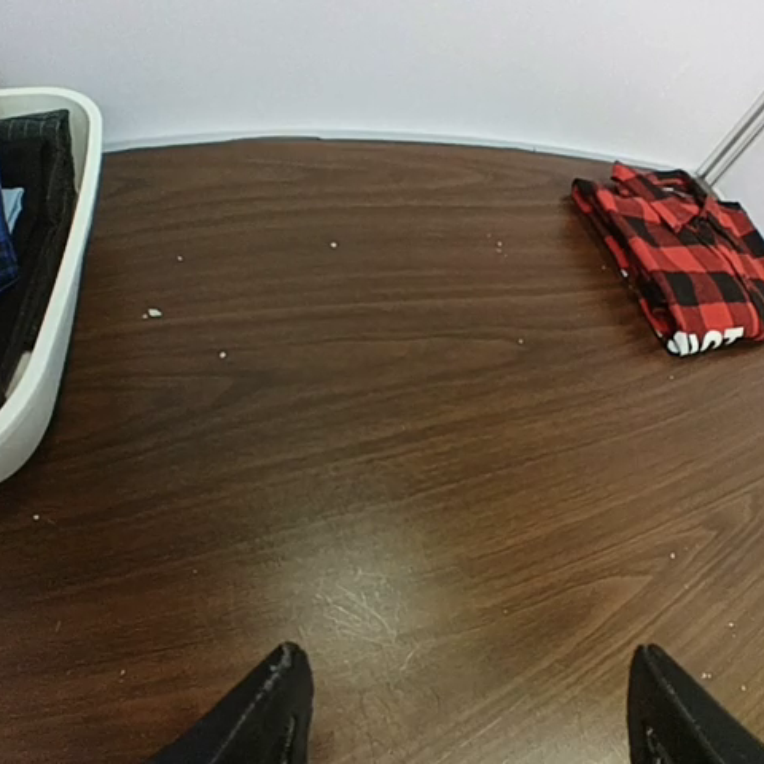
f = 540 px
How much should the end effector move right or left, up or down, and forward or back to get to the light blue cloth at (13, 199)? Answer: Left by 0.273 m, up by 0.101 m, forward by 0.190 m.
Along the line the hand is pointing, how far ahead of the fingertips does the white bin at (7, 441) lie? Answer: Around 0.085 m.
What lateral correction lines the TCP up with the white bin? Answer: Left by 0.199 m.
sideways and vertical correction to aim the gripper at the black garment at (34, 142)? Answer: Left by 0.274 m, up by 0.136 m.
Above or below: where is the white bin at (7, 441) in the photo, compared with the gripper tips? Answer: Above.
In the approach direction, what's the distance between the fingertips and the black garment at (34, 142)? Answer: Around 0.215 m.
